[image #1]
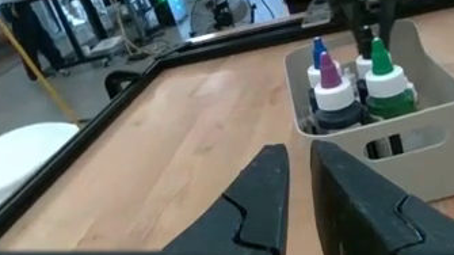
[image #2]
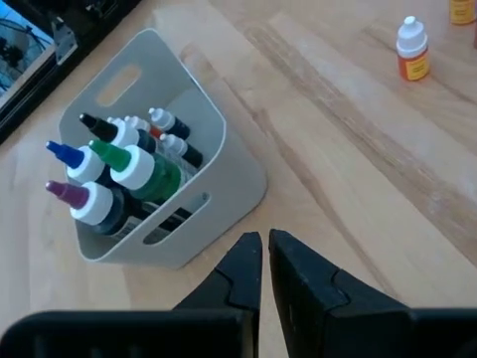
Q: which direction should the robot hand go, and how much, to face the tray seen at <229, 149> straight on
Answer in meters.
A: Jog 0.012 meters left and 0.004 meters up.
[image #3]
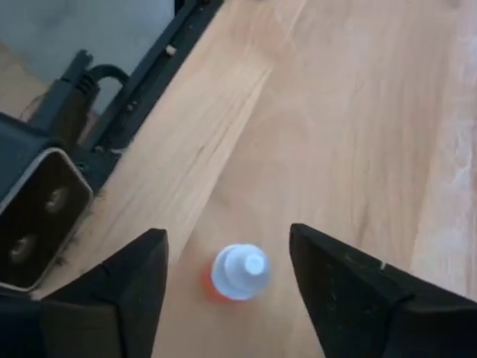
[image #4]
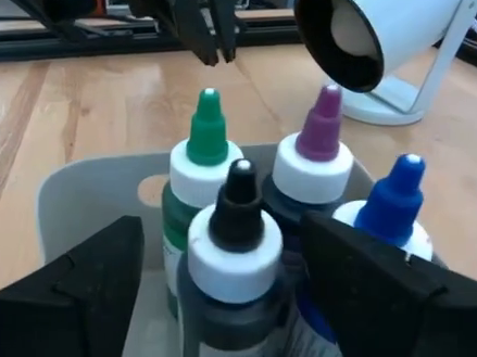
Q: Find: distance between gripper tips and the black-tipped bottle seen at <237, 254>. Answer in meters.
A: roughly 0.018 meters
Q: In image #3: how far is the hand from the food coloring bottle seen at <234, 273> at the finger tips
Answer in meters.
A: Estimated at 0.019 meters.
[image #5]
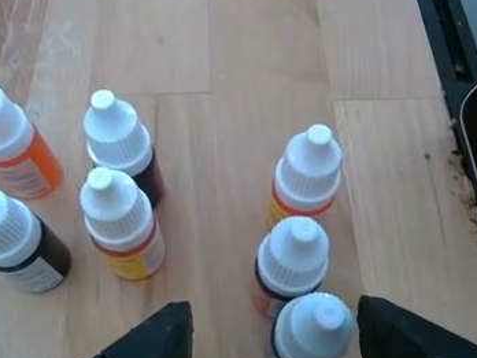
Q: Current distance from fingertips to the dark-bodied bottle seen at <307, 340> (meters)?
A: The dark-bodied bottle seen at <307, 340> is 0.013 meters away.
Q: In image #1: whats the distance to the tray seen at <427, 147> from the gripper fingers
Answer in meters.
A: About 0.217 meters from the tray seen at <427, 147>.
